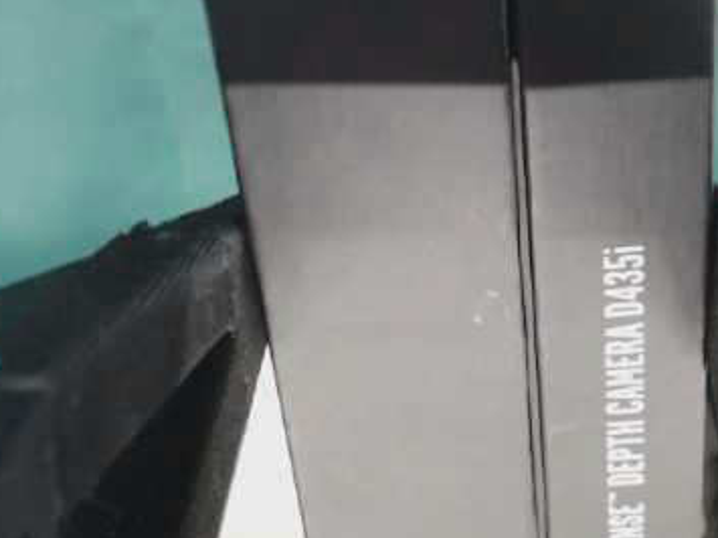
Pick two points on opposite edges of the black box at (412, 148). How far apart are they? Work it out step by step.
Actual size ≈ 5.2 cm
Edges: (235, 148), (712, 148)
Apparent size = 712 − 235 = 477 px
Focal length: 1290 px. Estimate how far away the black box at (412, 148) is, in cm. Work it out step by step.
Distance from the camera = focal length × actual size ÷ apparent size = 1290 × 5.2 ÷ 477 = 14.1 cm
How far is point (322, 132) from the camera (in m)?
0.141
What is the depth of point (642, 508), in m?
0.165
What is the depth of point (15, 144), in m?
0.469
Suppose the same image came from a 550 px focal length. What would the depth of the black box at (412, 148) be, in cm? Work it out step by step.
Distance from the camera = focal length × actual size ÷ apparent size = 550 × 5.2 ÷ 477 = 6.0 cm
